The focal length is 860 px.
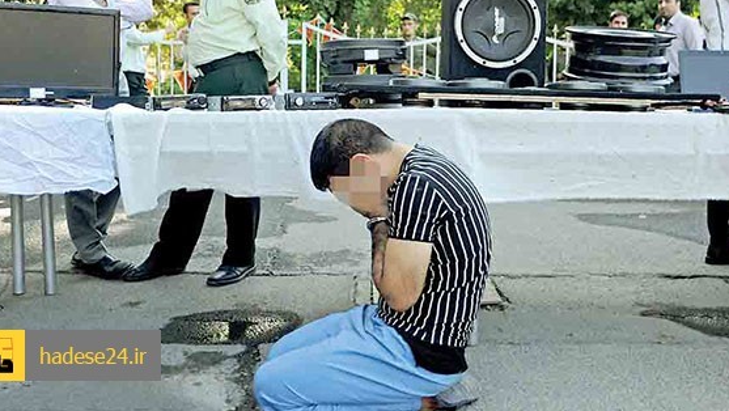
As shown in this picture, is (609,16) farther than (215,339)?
Yes

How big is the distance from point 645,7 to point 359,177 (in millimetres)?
9598

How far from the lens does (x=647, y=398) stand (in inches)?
110

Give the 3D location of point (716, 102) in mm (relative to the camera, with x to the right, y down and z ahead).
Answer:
(1289, -376, 3121)

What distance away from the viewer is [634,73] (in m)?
3.23

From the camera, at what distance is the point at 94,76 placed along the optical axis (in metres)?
3.53

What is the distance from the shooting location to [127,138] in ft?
9.78

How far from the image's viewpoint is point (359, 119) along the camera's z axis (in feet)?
8.44

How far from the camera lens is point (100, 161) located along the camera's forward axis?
3010mm

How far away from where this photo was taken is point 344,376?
2.52 m

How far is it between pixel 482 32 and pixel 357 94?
25.5 inches

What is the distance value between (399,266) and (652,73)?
59.7 inches

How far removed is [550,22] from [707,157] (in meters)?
9.02

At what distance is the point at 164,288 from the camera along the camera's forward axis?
417 cm

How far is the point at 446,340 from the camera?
252 centimetres

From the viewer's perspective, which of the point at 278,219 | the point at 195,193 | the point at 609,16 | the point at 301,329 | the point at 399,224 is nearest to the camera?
the point at 399,224

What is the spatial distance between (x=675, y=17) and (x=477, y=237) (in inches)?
226

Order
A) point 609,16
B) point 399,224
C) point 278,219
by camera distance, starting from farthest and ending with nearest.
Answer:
point 609,16 > point 278,219 > point 399,224

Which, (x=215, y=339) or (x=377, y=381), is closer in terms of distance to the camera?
(x=377, y=381)

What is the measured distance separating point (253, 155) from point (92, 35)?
104 cm

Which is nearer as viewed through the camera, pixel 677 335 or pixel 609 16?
pixel 677 335

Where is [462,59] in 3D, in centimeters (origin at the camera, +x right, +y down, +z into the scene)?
(39, -58, 339)

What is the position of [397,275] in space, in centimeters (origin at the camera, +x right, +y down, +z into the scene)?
(9, 19, 237)
